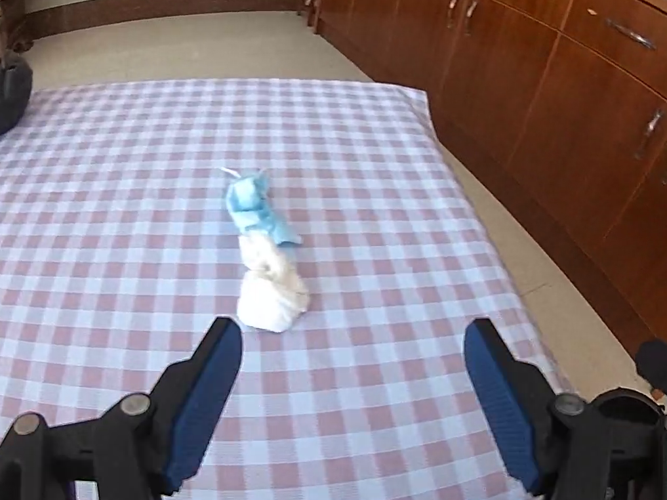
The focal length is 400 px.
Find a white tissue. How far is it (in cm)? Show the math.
Pixel: (274, 296)
Opposite edges: (272, 330), (274, 243)
Size in the image = √((274 - 272)² + (330 - 243)²) = 87 px
True size ≈ 5.5 cm
Depth = focal length × true size / size in the image = 400 × 5.5 / 87 = 25.3 cm
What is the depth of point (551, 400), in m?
0.07
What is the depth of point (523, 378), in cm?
8.3
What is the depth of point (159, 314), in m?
0.24
